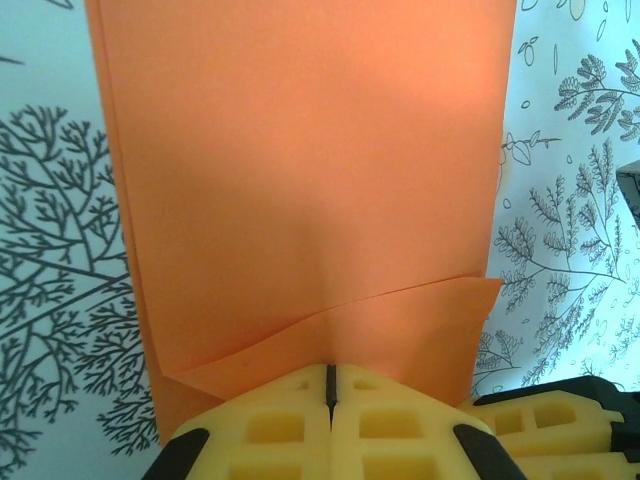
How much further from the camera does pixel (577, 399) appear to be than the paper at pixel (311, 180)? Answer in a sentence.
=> Depth difference is 2.6 cm.
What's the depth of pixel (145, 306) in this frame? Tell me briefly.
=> About 6.8 cm from the camera.
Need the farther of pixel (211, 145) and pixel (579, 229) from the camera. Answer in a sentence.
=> Pixel (579, 229) is more distant.
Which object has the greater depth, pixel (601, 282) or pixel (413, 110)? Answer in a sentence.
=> My answer is pixel (601, 282).
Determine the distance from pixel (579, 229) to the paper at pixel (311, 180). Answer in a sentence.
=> The distance is about 12.7 cm.
